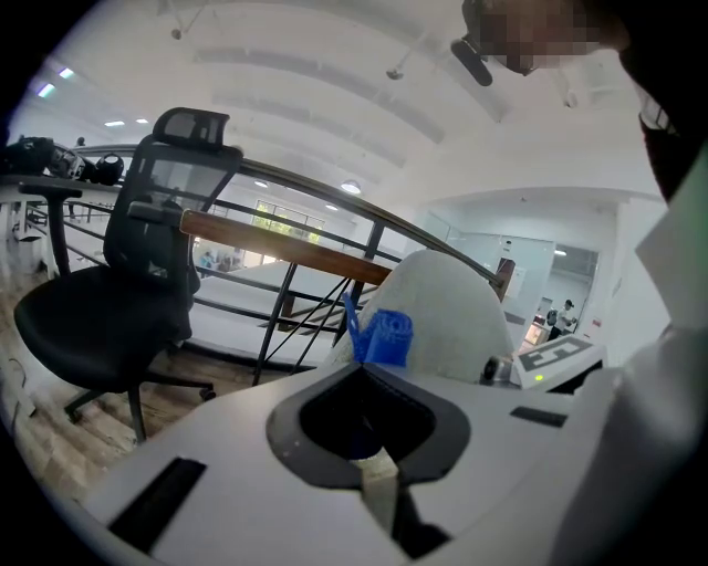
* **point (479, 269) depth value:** 122.2 cm
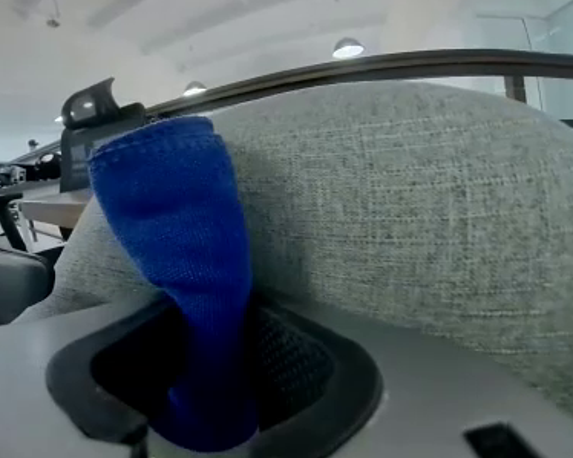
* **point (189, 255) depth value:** 7.9 cm
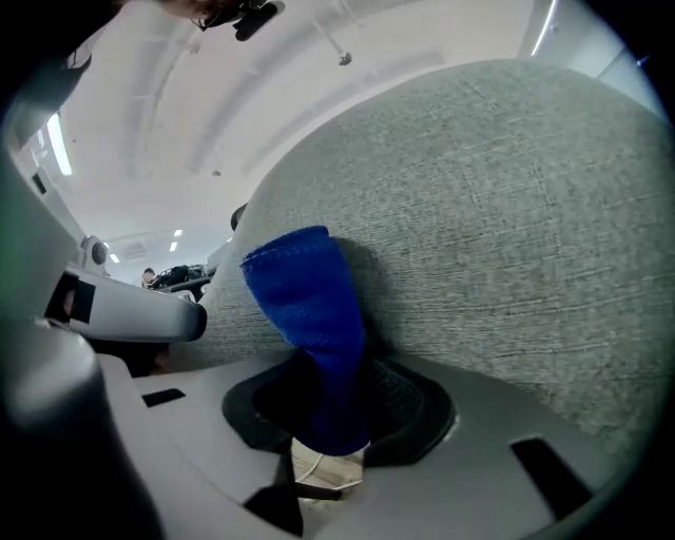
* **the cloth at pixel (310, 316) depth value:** 9.1 cm
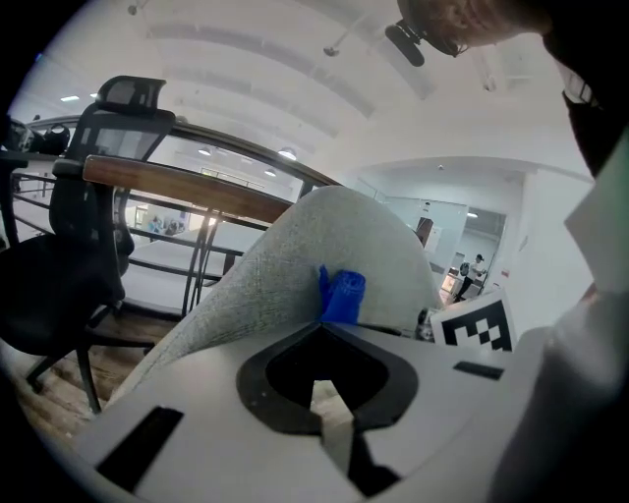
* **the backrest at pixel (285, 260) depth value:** 11.6 cm
